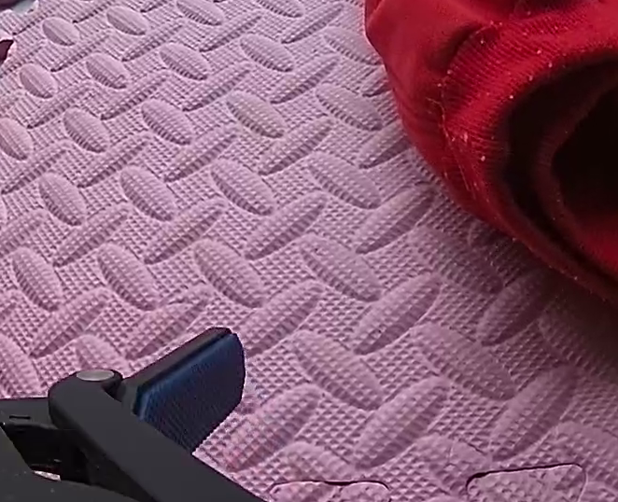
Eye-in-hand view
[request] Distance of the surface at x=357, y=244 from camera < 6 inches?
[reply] no
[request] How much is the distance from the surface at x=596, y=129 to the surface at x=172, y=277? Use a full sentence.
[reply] Measured in 3D, the distance from the surface at x=596, y=129 to the surface at x=172, y=277 is 5.8 inches.
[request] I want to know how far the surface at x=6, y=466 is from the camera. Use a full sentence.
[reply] In camera coordinates, the surface at x=6, y=466 has a depth of 3.1 inches.
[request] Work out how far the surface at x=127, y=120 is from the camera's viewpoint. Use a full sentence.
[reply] The camera sees the surface at x=127, y=120 at a depth of 11.3 inches.
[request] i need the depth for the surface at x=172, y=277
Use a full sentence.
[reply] From where the picture was taken, the surface at x=172, y=277 is about 9.4 inches away.
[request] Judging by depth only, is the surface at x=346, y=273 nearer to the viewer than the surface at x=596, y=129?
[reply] no
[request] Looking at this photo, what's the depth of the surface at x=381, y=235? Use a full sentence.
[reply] Along the camera's viewing axis, the surface at x=381, y=235 is 9.3 inches out.
